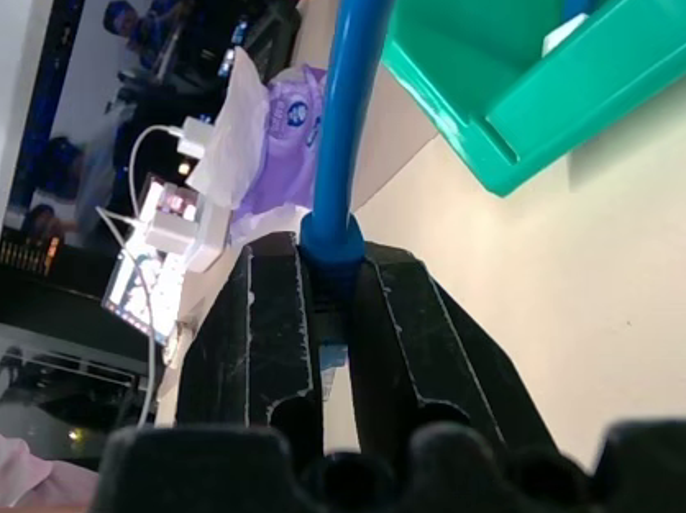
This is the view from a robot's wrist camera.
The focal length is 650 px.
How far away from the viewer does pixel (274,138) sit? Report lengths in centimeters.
around 45.5 centimeters

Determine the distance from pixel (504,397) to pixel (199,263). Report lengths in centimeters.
around 62.0 centimeters

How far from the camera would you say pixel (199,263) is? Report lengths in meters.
around 0.667 meters

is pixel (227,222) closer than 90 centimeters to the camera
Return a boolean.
true

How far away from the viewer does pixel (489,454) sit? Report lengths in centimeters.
around 6.2 centimeters

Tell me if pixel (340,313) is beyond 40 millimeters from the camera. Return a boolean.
true

